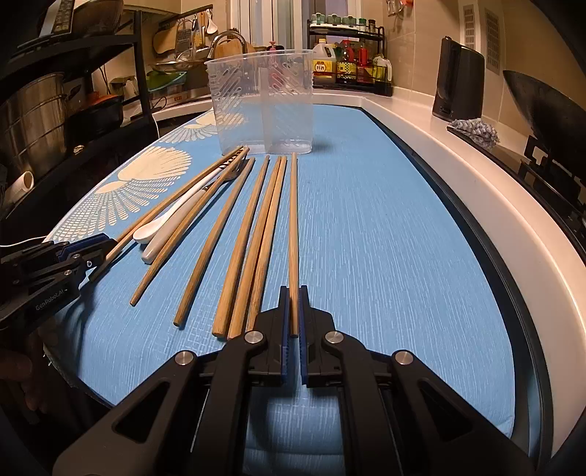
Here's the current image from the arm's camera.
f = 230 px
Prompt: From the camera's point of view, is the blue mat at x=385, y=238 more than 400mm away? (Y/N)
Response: N

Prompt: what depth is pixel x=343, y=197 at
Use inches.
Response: around 8.5in

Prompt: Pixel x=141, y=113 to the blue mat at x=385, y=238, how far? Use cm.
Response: around 106.8cm

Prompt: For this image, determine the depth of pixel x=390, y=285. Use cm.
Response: around 13.7cm

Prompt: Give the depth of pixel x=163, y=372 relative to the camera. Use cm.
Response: around 5.6cm

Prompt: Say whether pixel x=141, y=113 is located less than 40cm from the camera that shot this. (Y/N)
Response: N

